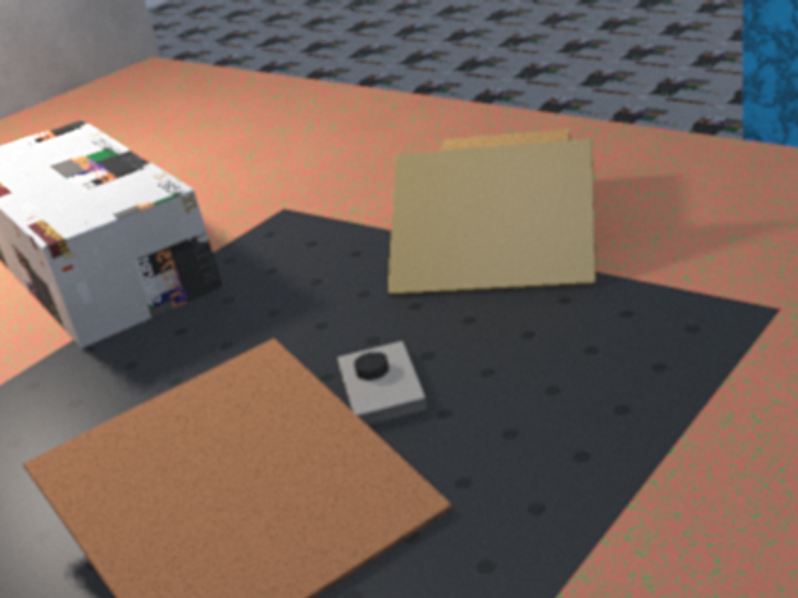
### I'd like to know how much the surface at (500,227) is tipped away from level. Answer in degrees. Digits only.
36

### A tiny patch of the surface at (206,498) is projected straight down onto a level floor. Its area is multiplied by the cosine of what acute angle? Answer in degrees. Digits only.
12

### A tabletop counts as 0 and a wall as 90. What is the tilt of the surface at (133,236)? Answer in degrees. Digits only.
90

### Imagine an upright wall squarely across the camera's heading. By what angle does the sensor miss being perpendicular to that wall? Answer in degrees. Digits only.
61

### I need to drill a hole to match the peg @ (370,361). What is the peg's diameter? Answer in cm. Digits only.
2

